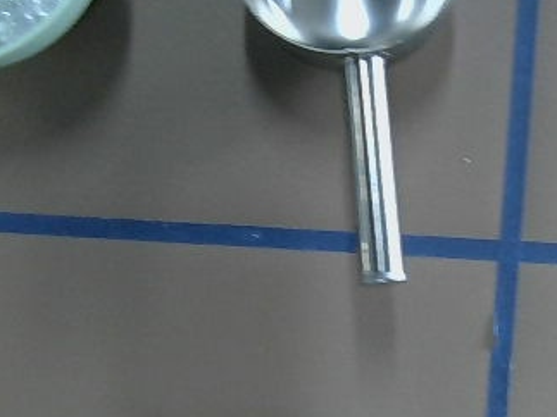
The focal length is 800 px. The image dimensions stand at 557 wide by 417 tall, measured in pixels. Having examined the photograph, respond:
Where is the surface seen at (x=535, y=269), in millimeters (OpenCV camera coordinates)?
(119, 28, 360)

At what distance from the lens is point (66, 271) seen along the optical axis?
1.269ft

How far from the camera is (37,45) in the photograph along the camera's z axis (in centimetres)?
35.0

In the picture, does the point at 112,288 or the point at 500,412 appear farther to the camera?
the point at 112,288

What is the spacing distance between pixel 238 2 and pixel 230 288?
0.439 feet

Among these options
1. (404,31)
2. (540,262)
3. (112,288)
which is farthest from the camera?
(112,288)

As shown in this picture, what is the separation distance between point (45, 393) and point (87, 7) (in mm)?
183

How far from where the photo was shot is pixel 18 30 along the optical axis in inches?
14.02

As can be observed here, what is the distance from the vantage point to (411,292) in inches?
14.42

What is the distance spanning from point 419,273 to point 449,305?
2.1cm

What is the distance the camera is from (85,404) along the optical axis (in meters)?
0.38

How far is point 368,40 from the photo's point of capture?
13.80 inches

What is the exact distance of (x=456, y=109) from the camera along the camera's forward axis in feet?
1.22

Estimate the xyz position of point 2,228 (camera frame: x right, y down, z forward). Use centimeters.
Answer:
(-13.0, 1.0, 39.2)

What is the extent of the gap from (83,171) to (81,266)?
0.147 ft

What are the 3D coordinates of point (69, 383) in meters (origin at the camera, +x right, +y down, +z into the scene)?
(-0.098, 0.083, 0.382)

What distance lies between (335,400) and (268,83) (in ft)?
0.50

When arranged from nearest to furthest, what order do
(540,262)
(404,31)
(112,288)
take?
1. (404,31)
2. (540,262)
3. (112,288)

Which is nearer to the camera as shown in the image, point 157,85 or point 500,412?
point 500,412

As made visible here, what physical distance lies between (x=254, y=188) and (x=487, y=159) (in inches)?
4.31

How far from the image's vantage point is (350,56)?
0.33 m

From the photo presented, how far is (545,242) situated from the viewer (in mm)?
361
